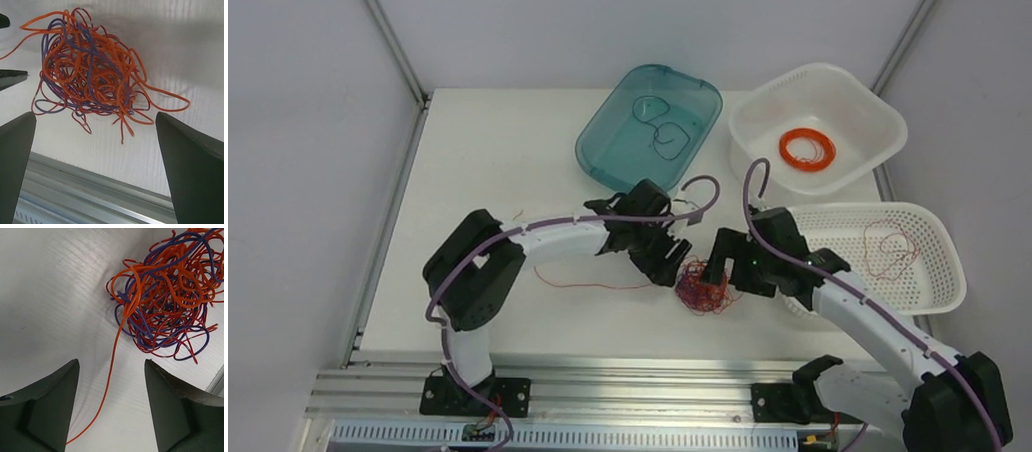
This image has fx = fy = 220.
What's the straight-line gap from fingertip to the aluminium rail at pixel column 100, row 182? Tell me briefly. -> Close to 15.6 centimetres.
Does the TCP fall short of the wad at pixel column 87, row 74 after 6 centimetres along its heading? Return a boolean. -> False
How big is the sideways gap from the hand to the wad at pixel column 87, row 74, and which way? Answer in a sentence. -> It comes to 0.5 centimetres left.
